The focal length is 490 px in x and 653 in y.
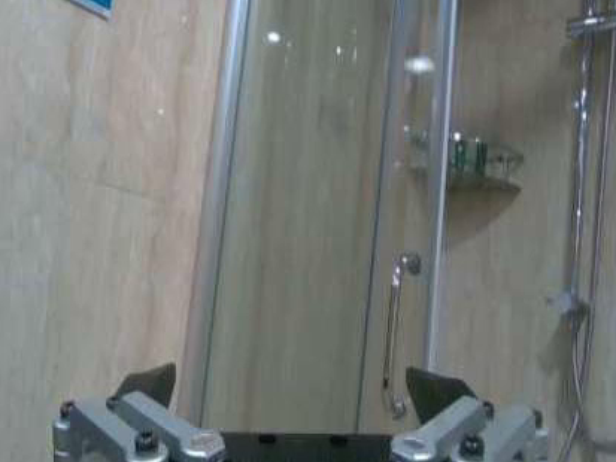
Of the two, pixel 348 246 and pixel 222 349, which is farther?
pixel 222 349

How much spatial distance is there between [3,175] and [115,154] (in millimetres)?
175

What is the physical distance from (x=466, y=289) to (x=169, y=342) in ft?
2.94

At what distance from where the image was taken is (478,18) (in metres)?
1.54

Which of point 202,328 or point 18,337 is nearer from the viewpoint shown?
point 18,337

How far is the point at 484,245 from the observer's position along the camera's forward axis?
142.0cm

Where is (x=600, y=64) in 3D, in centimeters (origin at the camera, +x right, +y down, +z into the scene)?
(75.1, -32.3, 129.8)

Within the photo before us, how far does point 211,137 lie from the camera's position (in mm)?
930

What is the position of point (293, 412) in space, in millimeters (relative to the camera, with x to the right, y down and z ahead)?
(-23, 203, 724)

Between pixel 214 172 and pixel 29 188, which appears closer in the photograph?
pixel 29 188

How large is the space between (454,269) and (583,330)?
1.134ft

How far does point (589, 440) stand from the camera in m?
1.16

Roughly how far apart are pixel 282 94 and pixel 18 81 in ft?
1.50

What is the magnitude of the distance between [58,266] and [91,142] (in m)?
0.16

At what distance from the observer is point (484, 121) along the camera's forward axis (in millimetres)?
1483

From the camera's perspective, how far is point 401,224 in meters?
0.66

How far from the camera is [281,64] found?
0.96 meters

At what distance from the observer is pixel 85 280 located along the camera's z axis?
0.77 metres

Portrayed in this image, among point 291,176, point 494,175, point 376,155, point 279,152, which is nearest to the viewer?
point 376,155

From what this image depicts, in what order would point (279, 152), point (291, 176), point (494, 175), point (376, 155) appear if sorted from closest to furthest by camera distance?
1. point (376, 155)
2. point (291, 176)
3. point (279, 152)
4. point (494, 175)

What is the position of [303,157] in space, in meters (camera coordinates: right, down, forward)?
(-0.008, -0.090, 0.790)

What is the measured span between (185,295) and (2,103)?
0.39 metres

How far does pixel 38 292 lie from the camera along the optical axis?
0.71 meters
